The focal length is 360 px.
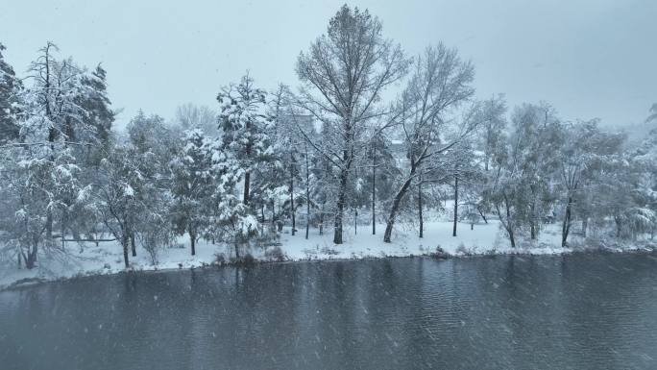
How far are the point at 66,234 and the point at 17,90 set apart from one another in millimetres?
10589

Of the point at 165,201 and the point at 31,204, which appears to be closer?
the point at 31,204

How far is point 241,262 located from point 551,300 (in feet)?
63.0

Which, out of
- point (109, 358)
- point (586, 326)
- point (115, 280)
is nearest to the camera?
point (109, 358)

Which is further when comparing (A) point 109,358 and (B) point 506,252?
(B) point 506,252

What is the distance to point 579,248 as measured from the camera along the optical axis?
30422 mm

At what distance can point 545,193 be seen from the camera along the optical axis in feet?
100

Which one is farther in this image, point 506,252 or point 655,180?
point 655,180

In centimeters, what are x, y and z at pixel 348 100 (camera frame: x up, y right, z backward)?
(645, 150, -2775)

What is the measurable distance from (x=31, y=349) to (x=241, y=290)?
30.4 ft

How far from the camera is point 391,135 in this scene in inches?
1140

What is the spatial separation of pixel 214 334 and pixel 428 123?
22293 mm

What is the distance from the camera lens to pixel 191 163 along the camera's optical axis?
85.5ft

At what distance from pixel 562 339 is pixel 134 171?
24806mm

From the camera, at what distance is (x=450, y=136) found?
28.9 m

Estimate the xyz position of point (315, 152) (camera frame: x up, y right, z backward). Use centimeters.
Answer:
(269, -107, -2995)

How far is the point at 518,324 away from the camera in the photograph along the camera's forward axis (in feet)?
50.4

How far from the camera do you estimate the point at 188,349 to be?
13.1 metres

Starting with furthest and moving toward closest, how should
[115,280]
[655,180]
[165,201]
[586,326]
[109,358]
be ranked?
1. [655,180]
2. [165,201]
3. [115,280]
4. [586,326]
5. [109,358]

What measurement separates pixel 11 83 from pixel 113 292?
1640 cm

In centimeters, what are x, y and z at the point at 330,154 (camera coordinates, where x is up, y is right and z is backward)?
(240, 19, -2844)

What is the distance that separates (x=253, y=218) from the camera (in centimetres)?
2595

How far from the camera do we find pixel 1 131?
79.6ft
